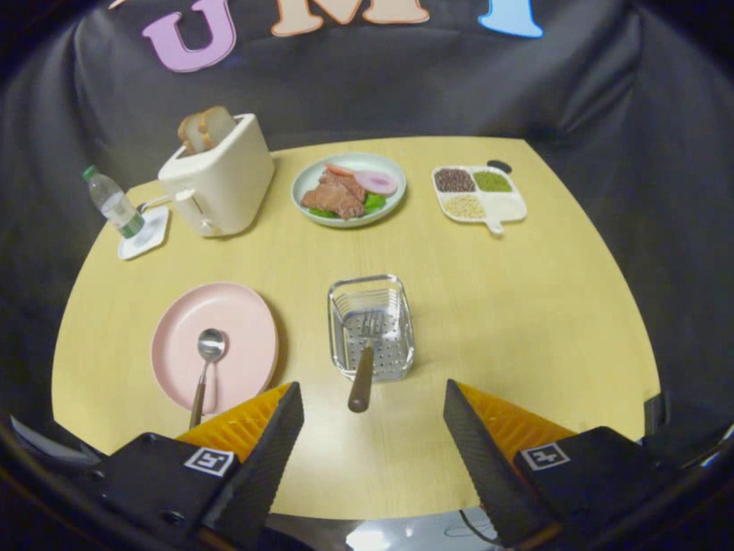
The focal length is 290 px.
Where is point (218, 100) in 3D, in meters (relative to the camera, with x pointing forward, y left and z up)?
(0.556, 0.396, 0.525)

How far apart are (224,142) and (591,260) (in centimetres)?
63.8

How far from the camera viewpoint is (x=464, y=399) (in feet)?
0.390

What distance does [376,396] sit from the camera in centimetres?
30.6

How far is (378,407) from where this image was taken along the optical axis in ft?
0.975

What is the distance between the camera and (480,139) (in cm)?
61.9

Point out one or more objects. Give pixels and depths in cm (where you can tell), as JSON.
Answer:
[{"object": "wire cutlery holder", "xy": [401, 293]}, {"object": "yellow table", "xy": [532, 316], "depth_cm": 34.3}, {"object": "toaster", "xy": [220, 176], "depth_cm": 37.1}, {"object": "water bottle", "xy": [114, 202]}, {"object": "spoon", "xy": [211, 341], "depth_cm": 34.4}, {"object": "pink plate", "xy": [247, 316], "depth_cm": 37.0}]

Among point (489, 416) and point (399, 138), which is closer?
point (489, 416)

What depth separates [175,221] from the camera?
1.707ft

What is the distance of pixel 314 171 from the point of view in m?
0.530

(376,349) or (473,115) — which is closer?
(376,349)

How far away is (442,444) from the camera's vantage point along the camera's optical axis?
262 millimetres

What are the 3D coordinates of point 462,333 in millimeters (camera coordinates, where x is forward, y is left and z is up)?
(341, -118, -83)

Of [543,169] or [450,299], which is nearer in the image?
[450,299]

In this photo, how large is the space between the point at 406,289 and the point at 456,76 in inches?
23.60

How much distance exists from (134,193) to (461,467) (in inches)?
40.63

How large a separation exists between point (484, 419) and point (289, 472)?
27.9 cm

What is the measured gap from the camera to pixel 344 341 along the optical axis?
31.8 cm
